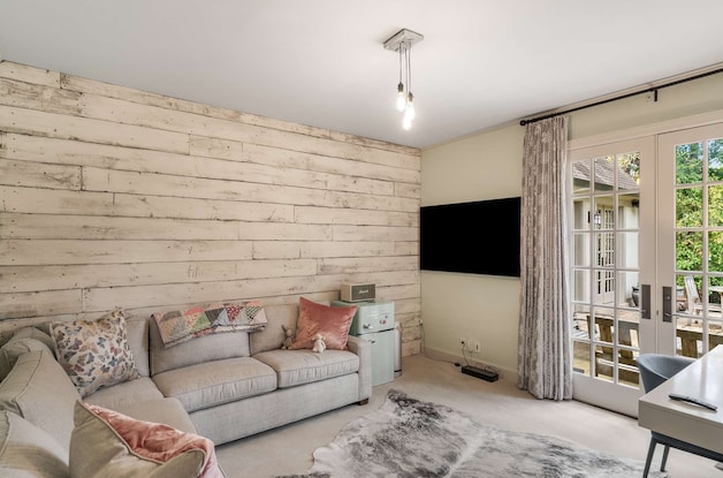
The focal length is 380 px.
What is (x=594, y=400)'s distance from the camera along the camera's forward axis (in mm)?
3349

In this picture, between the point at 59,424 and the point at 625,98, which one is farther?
the point at 625,98

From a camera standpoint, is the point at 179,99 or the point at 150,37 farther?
the point at 179,99

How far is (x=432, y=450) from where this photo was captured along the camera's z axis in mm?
2628

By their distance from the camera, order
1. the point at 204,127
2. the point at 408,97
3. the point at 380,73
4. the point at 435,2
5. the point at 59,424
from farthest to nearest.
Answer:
the point at 204,127 > the point at 380,73 > the point at 408,97 > the point at 435,2 > the point at 59,424

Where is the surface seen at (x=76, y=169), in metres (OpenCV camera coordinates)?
(-2.13, -0.52, 2.83)

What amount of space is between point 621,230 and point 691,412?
2.14 m

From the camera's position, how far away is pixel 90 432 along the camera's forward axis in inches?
40.0

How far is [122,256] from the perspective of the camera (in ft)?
9.83

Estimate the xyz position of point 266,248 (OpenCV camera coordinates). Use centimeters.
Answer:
(-94, 9, 374)

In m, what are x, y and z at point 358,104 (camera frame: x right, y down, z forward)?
(-0.03, -1.21, 3.41)

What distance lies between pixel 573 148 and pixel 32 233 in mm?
4422

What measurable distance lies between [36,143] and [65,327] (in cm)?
136

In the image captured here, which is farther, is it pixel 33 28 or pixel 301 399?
pixel 301 399

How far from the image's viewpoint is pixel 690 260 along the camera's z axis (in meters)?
2.87

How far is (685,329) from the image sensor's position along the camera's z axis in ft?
9.46

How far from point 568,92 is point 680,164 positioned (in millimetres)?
1001

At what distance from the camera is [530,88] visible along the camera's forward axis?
3.06m

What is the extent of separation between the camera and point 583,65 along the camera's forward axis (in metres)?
2.68

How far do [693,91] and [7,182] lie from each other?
4.94 metres

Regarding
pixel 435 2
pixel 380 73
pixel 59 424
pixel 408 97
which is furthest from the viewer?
pixel 380 73

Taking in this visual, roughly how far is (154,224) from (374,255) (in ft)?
7.78

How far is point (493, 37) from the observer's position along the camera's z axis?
2.31m
